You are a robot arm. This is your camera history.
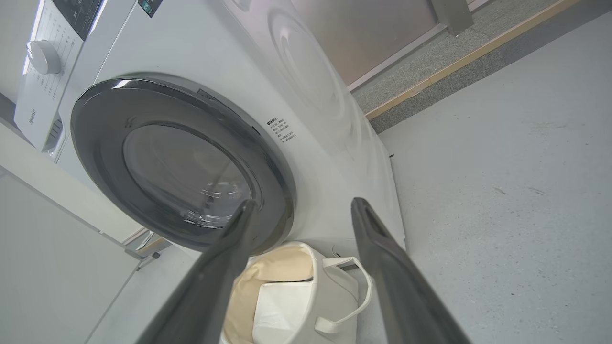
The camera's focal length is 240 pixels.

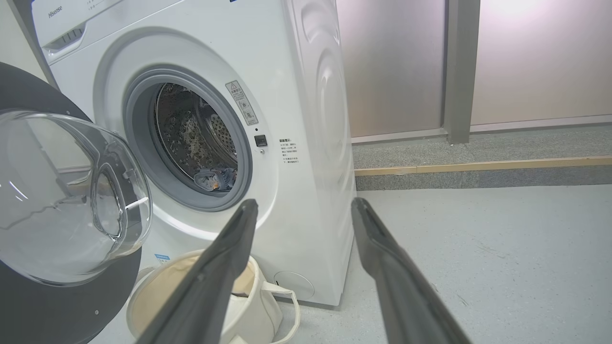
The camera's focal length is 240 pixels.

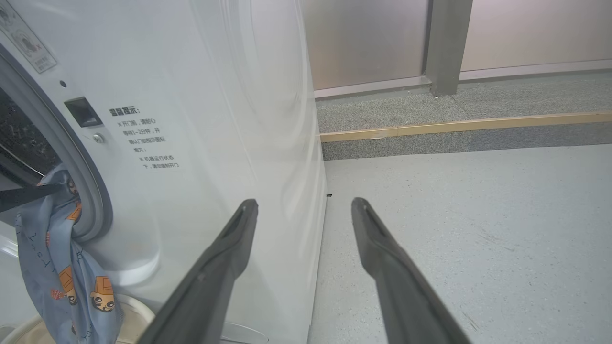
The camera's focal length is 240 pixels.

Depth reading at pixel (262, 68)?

~26.5 cm

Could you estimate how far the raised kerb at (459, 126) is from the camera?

~78.6 cm

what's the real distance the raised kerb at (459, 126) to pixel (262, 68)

~77.5 cm

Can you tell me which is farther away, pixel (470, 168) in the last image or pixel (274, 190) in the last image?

pixel (470, 168) in the last image

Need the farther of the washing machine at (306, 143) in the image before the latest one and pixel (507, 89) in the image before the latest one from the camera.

pixel (507, 89) in the image before the latest one

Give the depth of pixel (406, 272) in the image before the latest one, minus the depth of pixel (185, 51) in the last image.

-7.5 cm

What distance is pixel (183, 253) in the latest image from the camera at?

~24.1 cm

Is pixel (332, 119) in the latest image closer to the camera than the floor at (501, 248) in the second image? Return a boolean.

false

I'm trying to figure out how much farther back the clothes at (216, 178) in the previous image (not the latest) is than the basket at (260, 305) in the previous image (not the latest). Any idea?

~17.7 cm

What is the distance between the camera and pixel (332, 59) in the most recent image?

~105.3 cm

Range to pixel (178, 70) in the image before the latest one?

~45.5 cm

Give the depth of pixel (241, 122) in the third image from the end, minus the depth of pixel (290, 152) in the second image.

-5.7 cm

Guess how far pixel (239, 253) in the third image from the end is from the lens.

~8.5 cm

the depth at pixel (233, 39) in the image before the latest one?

~38.0 cm

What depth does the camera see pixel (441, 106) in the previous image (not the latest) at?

~125.6 cm

